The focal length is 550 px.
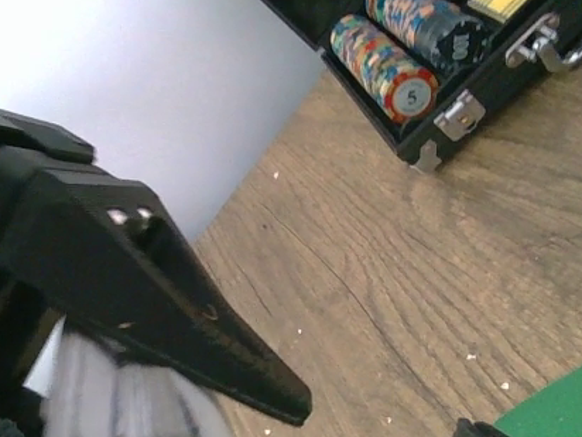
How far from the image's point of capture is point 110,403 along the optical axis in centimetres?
9.6

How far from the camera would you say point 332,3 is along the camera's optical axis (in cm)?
53.2

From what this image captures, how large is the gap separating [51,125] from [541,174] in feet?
0.947

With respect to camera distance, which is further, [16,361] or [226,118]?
[226,118]

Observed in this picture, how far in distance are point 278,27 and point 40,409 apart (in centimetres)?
53.9

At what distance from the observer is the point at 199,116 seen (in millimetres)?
636

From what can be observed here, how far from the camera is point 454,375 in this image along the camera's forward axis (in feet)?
1.041

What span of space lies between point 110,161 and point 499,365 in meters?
0.474

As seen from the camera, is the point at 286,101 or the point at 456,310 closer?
the point at 456,310

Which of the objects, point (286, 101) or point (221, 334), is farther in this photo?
point (286, 101)

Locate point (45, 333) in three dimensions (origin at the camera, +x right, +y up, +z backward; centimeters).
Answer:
(-7.4, -3.4, -15.7)

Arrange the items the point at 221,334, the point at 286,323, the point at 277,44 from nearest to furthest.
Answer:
the point at 221,334 < the point at 286,323 < the point at 277,44

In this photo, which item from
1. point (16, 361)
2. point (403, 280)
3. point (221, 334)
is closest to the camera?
point (221, 334)

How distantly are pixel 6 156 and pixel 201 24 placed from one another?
0.527 m

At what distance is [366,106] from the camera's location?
435 millimetres

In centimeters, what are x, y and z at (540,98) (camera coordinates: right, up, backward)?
(15.6, 7.5, -37.2)

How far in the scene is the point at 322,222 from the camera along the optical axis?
0.472m

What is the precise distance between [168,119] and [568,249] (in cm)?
44.7

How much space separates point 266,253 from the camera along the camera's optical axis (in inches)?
20.17

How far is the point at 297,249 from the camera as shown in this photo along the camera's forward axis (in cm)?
48.0

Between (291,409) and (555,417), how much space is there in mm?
198

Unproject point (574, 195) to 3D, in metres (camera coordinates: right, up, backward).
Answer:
(0.155, 0.012, -0.321)

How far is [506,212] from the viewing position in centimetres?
34.7
